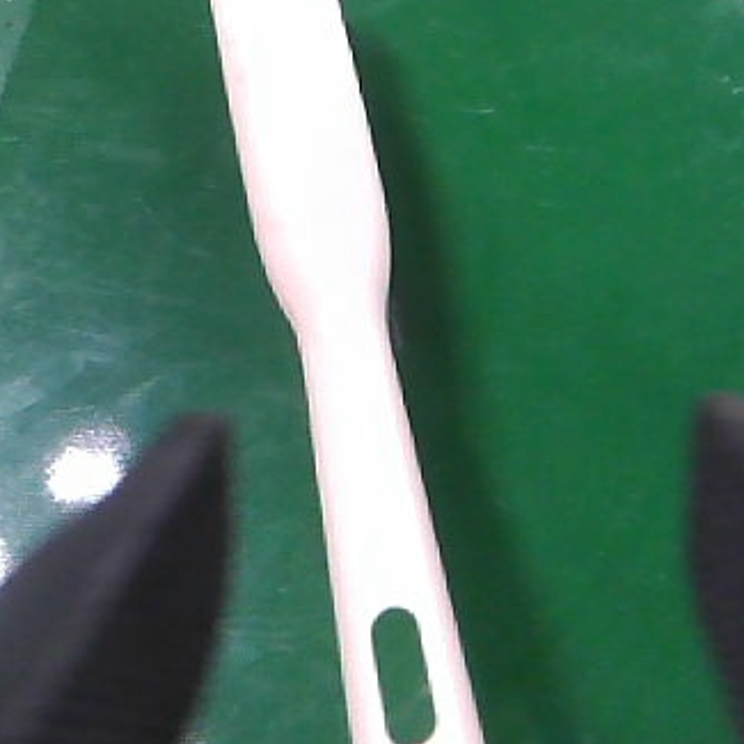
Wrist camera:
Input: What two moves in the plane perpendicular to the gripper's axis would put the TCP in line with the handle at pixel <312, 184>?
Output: 39 mm to the left, 37 mm down
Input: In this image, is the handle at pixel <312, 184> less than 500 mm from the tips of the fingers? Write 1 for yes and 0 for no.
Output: 1
